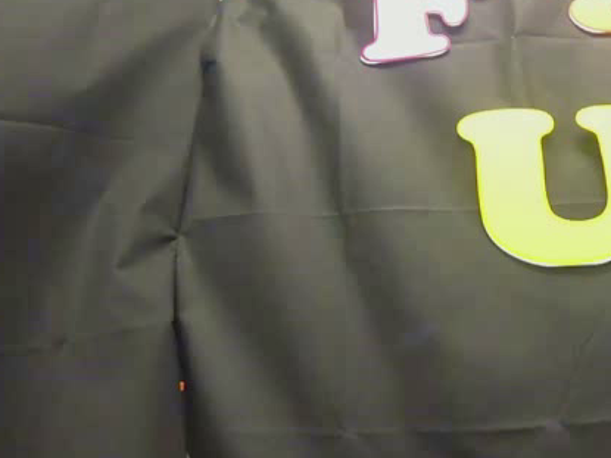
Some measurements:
camera distance pixel column 336, row 221 minus pixel column 583, row 330: 6.6 inches
3D distance between pixel column 551, row 330 and pixel column 312, row 65: 27.5 inches
pixel column 312, row 65 distance from lens: 35.5 inches
camera-to-pixel column 551, row 330 distance: 24.9 inches
